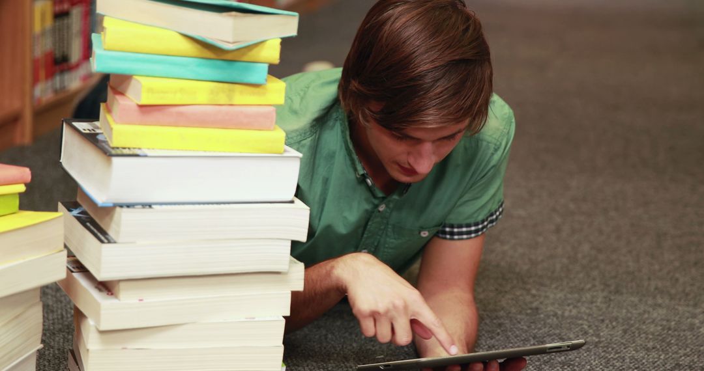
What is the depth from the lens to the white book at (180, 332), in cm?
194.1
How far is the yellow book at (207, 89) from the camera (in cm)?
189.0
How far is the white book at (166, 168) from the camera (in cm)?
189.0
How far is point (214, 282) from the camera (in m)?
1.928
